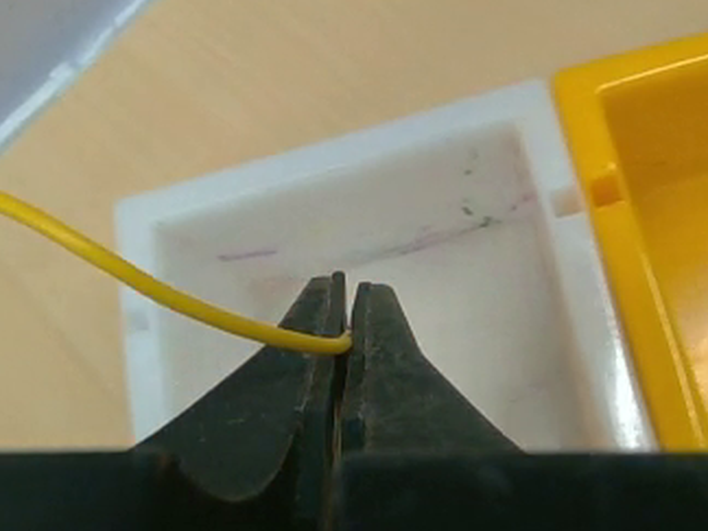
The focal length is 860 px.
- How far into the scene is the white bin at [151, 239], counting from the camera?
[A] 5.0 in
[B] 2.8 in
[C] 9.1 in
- [C]
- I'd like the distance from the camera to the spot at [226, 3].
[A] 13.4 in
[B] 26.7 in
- [A]
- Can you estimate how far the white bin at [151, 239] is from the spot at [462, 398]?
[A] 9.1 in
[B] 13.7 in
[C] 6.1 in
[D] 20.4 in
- [C]
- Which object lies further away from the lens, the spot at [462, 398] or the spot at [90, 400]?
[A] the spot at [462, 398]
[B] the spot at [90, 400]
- [B]
